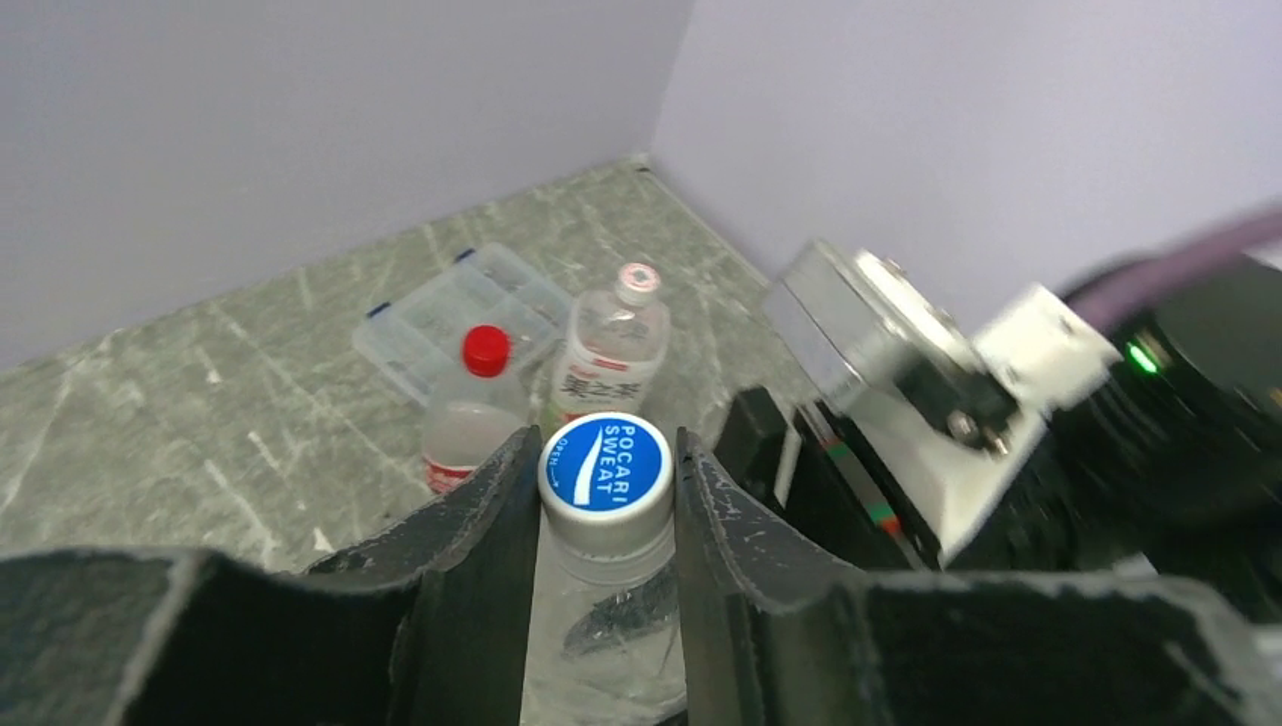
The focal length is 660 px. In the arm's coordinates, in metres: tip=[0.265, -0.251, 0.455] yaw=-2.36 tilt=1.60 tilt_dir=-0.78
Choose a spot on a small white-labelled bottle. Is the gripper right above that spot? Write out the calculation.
Small white-labelled bottle: pixel (620, 318)
Going straight down, the gripper lands at: (612, 443)
Error right in the picture: about 0.052 m
Error up in the picture: about 0.278 m
Picture right, in the arm's axes = (cos(yaw), sin(yaw)) = (cos(-2.36), sin(-2.36)) = (-0.710, -0.704)
Picture up, in the arm's axes = (-sin(yaw), cos(yaw)) = (0.704, -0.710)
Move = error right * picture right + error up * picture up = 0.052 * (-0.710, -0.704) + 0.278 * (0.704, -0.710) = (0.159, -0.234) m
Target = tip + move = (0.265, -0.251) + (0.159, -0.234) = (0.424, -0.485) m
Distance to move = sqrt(0.159^2 + (-0.234)^2) = 0.283 m
Lined up (within 0.02 m)? 0.283 >= 0.02, so no
